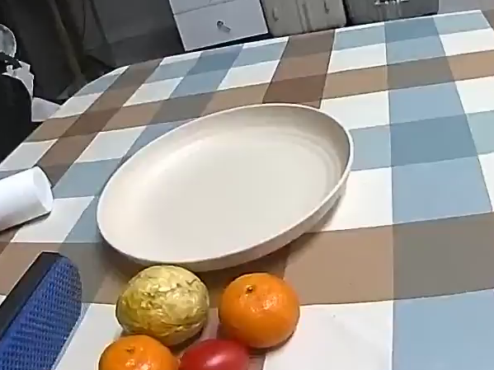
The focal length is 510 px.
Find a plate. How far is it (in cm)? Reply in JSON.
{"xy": [231, 185], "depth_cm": 39.2}
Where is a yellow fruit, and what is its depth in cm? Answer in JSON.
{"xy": [167, 301], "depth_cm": 24.6}
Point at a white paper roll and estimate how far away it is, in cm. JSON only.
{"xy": [25, 197], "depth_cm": 40.6}
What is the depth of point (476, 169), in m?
0.340
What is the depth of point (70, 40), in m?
2.257
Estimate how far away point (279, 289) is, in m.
0.247
